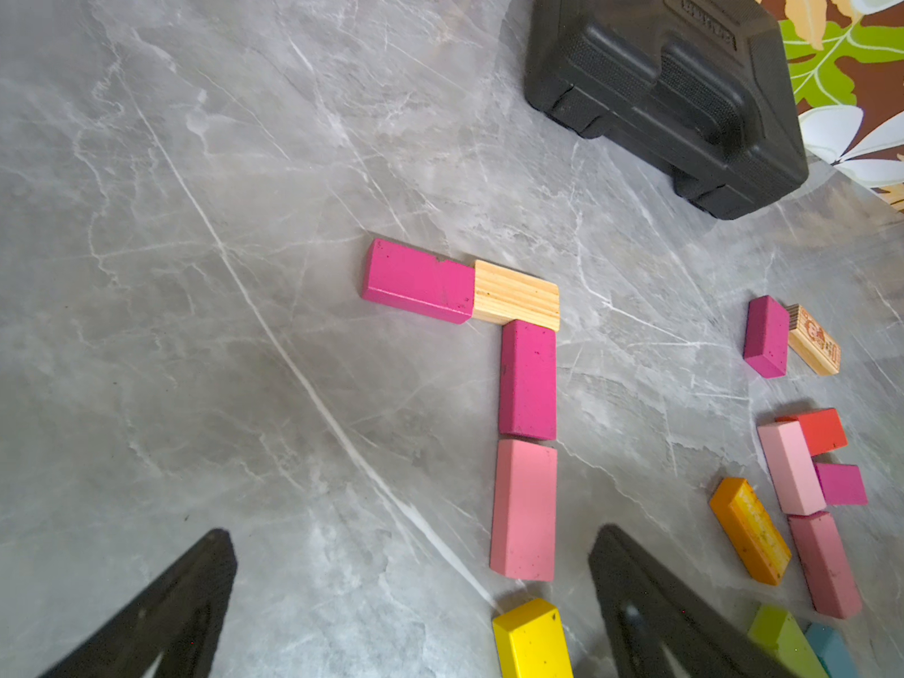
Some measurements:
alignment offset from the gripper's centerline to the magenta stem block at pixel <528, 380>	6.5cm right and 2.9cm down
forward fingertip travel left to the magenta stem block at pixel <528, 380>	11.7cm
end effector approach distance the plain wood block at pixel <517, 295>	14.8cm
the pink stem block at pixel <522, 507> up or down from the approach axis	Down
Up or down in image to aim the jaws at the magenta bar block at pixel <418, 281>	Up
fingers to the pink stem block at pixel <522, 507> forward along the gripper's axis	7.3cm
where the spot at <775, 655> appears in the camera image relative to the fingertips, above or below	Below
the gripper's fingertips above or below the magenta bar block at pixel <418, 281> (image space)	Below
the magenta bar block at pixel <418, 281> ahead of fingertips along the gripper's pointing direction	13.0cm
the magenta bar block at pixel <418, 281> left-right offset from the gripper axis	0.4cm right
